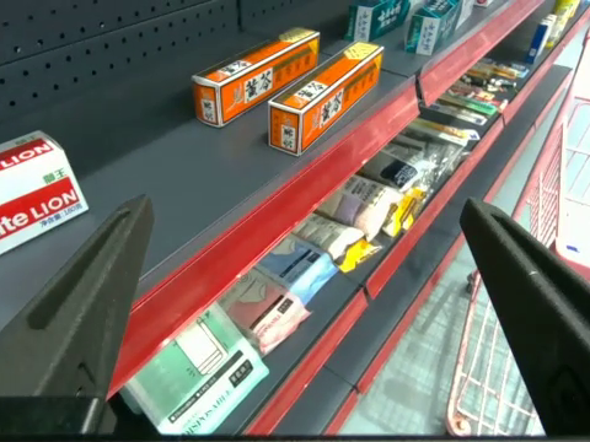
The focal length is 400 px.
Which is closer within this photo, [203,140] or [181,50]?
[203,140]

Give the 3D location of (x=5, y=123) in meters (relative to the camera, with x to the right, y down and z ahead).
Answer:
(-0.307, -0.104, 0.415)

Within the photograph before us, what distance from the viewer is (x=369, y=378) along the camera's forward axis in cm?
107.0

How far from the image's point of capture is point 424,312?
134.3 cm

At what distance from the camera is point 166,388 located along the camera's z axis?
0.554 metres

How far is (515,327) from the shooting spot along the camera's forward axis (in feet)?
0.364

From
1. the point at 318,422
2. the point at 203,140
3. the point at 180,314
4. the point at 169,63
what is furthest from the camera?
the point at 318,422

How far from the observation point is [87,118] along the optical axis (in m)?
0.430

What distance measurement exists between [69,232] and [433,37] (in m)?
0.497

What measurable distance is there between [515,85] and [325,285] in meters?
1.105

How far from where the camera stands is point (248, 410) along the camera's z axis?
0.605 m

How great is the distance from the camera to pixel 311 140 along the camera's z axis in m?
0.371

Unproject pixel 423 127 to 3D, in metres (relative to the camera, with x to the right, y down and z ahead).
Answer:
(0.368, -0.268, 1.172)

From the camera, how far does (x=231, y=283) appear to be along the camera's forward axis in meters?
0.303

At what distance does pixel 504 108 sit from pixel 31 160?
53.62 inches

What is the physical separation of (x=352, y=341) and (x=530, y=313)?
1076 mm

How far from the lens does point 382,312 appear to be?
1203mm

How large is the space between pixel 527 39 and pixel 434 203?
3.583 ft

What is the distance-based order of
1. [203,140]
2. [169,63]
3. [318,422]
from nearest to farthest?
1. [203,140]
2. [169,63]
3. [318,422]

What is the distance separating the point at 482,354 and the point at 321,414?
1.908 ft

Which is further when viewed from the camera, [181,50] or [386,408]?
[386,408]

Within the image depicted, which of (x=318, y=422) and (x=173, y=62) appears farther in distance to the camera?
(x=318, y=422)

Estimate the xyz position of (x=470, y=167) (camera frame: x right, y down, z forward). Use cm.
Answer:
(47.5, -14.4, 111.2)
